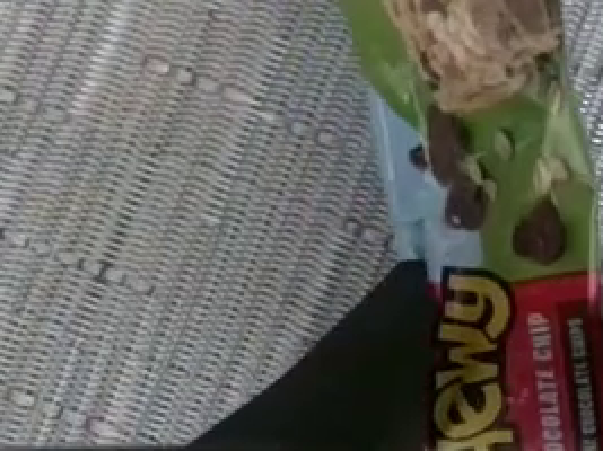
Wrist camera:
How far from the camera would you say point (x=389, y=413) is?
6.7 centimeters
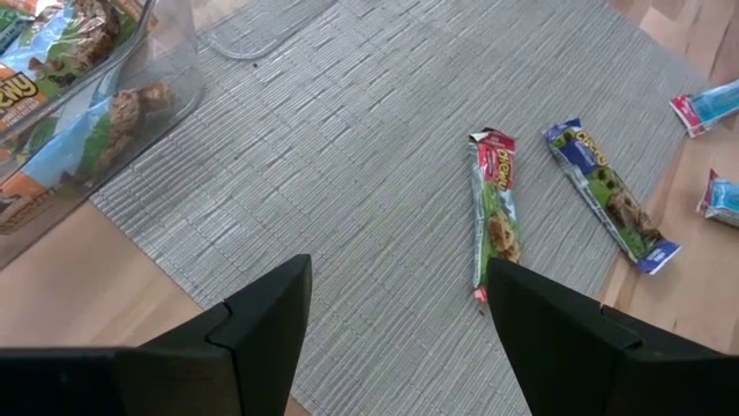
How far from the camera would you say the blue-ended green bar @ (x=606, y=191) is?
31.8 centimeters
